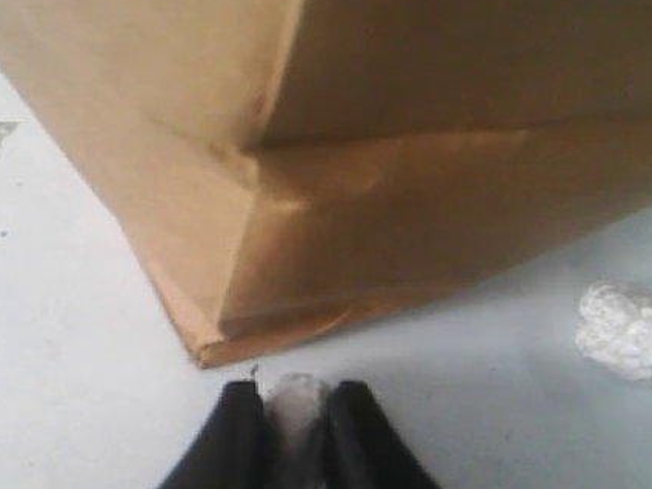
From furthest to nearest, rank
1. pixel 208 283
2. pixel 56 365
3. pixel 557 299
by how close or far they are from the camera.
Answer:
pixel 557 299 → pixel 56 365 → pixel 208 283

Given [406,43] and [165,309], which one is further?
[165,309]

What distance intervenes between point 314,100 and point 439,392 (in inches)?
3.53

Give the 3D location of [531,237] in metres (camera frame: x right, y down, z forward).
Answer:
(0.030, -0.001, 0.113)

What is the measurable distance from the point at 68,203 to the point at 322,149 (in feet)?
0.27

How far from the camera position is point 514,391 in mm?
145

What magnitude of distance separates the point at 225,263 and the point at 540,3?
49 millimetres

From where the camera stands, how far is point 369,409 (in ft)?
0.35

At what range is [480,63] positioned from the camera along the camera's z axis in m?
0.07

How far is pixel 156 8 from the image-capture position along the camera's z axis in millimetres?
63

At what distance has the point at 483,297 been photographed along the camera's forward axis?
0.15m

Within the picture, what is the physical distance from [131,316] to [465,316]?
64 mm

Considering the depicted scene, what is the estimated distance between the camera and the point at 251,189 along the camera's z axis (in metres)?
0.08

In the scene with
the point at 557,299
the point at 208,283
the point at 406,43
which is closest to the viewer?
the point at 406,43

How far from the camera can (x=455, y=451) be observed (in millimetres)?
137

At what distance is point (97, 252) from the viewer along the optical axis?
0.455 feet

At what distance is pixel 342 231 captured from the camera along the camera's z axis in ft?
0.29

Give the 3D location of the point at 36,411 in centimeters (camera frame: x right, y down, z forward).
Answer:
(-4.8, 2.8, 12.3)

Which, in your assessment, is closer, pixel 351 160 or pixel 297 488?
pixel 351 160

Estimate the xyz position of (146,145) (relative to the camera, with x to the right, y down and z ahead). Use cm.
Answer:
(-2.0, -1.1, 8.3)

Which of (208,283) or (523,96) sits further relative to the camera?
(208,283)

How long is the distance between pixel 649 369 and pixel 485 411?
3.2 centimetres

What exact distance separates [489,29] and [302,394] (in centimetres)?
7.3
